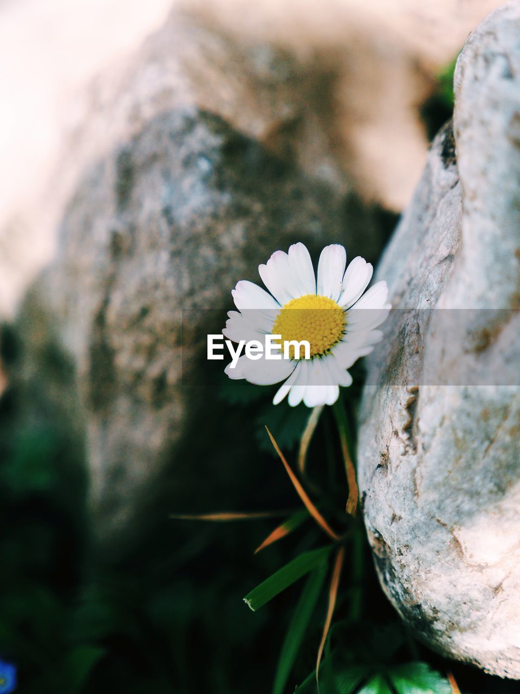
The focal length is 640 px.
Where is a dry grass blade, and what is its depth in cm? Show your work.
Pixel: (330, 608)
Endpoints: (317, 689), (341, 547)
Span in the image = √((341 - 317)² + (689 - 547)²) = 144 px
True span ≈ 2.2 cm
Depth = focal length · true span / span in the image = 640 · 2.2 / 144 = 9.8 cm
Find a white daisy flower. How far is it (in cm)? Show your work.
Pixel: (309, 321)
Endpoints: (254, 382), (363, 260)
Span in the image = √((363 - 254)² + (382 - 260)²) = 164 px
True span ≈ 2.2 cm
Depth = focal length · true span / span in the image = 640 · 2.2 / 164 = 8.6 cm
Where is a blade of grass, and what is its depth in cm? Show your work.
Pixel: (227, 515)
Endpoints: (170, 517), (286, 513)
Span in the image = √((286 - 170)² + (517 - 513)²) = 116 px
True span ≈ 2.0 cm
Depth = focal length · true span / span in the image = 640 · 2.0 / 116 = 11.0 cm
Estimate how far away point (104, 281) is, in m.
0.12
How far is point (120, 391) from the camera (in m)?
0.13
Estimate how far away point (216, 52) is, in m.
0.12
